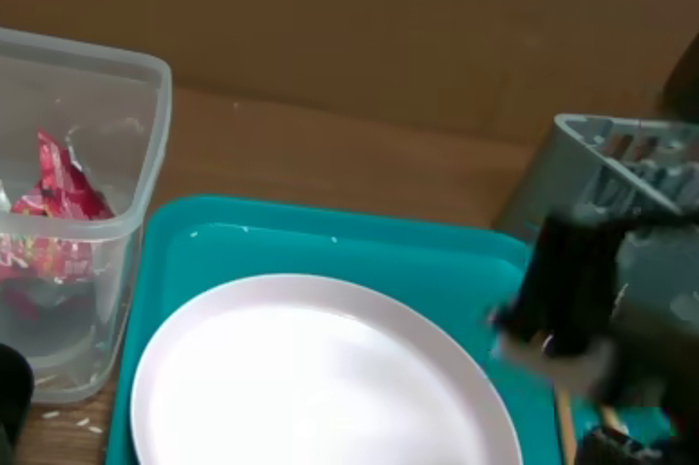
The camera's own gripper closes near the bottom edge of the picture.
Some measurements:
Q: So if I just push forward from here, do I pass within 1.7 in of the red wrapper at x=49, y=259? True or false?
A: false
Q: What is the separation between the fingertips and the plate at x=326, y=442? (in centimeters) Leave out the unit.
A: 19.8
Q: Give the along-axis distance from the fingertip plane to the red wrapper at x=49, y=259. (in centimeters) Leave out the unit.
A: 12.8
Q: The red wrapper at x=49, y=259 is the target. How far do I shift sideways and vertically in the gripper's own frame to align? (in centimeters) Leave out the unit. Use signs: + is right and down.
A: -9.3, 3.2
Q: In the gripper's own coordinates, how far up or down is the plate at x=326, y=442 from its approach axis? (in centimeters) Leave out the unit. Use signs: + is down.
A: 13.8
